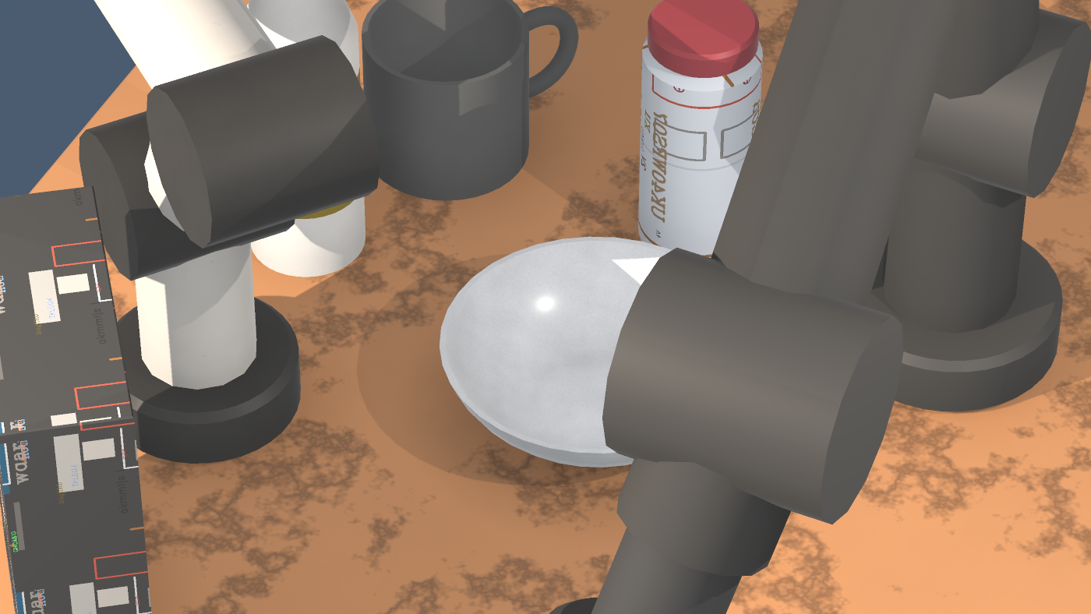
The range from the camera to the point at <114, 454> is 184 centimeters.
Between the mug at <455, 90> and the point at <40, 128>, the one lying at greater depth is the point at <40, 128>.
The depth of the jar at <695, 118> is 213 centimeters.
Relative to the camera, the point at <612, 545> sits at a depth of 206 centimeters.
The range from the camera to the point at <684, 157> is 215 centimeters.
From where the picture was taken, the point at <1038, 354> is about 213 centimeters away.
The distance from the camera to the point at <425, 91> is 220 centimeters.
